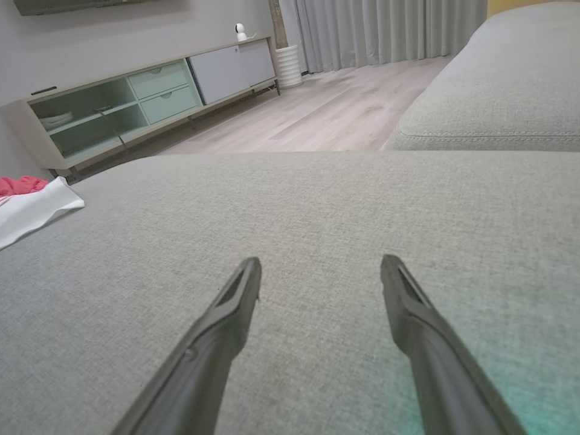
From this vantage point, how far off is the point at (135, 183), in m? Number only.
0.351
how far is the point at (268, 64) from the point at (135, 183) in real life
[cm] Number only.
278.0
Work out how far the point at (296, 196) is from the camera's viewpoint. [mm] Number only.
217
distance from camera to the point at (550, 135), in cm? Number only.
32.1
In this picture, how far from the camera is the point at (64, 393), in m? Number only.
0.122
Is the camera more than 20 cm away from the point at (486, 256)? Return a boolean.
false
